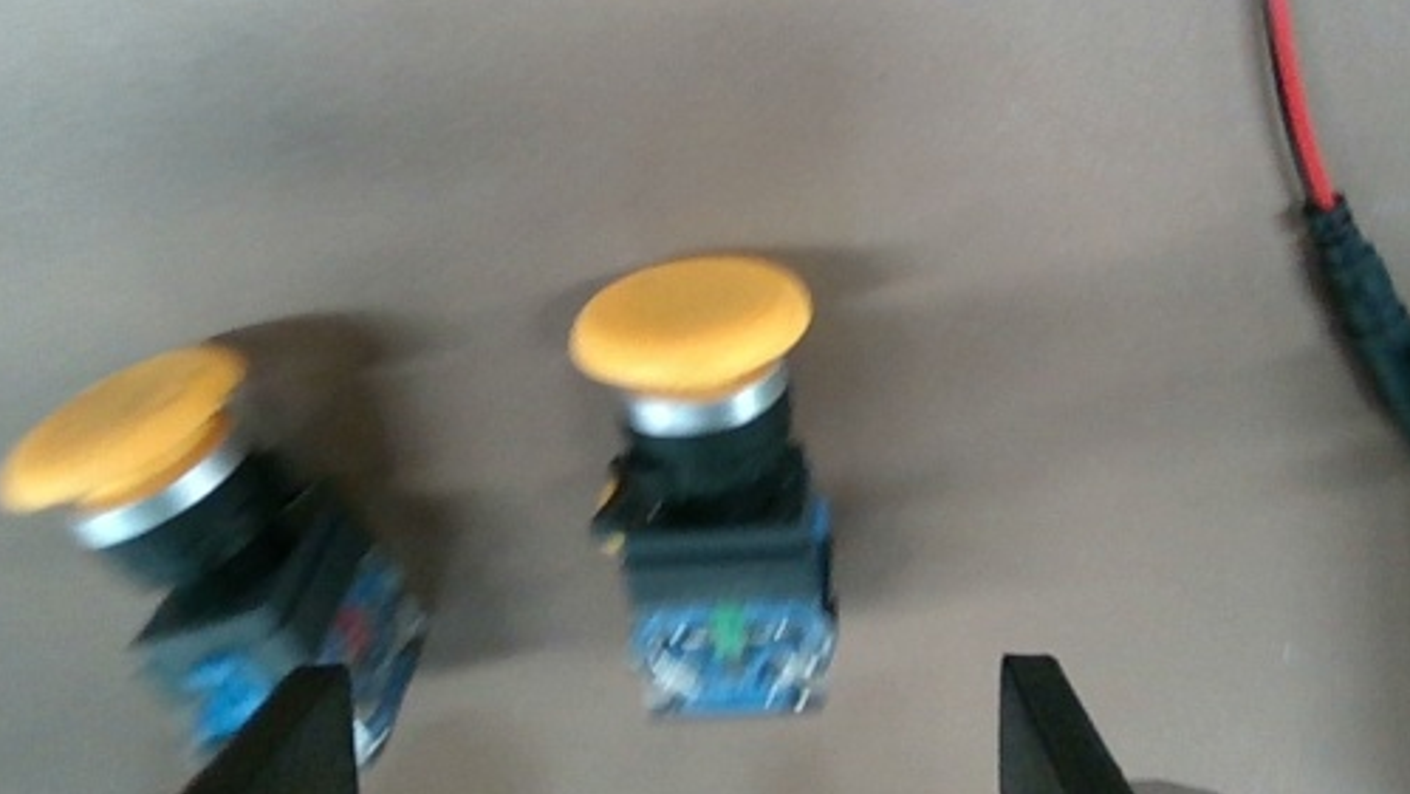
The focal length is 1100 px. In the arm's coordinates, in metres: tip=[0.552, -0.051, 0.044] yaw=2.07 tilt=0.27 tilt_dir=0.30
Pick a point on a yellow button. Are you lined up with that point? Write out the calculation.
Yellow button: at (702, 484)
Spot straight below the gripper: (699, 580)
Offset right in the picture ~ 0.001 m
Offset up in the picture ~ 0.018 m
Picture right, in the arm's axes = (cos(yaw), sin(yaw)) = (cos(2.07), sin(2.07)) = (-0.479, 0.878)
Picture up, in the arm's axes = (-sin(yaw), cos(yaw)) = (-0.878, -0.479)
Move = offset right * picture right + offset up * picture up = 0.001 * (-0.479, 0.878) + 0.018 * (-0.878, -0.479) = (-0.016, -0.008) m
New position = tip + move = (0.552, -0.051) + (-0.016, -0.008) = (0.536, -0.059) m
Distance to move = sqrt((-0.016)**2 + (-0.008)**2) = 0.018 m
Lined up (within 0.02 m)? 0.018 < 0.02, so yes
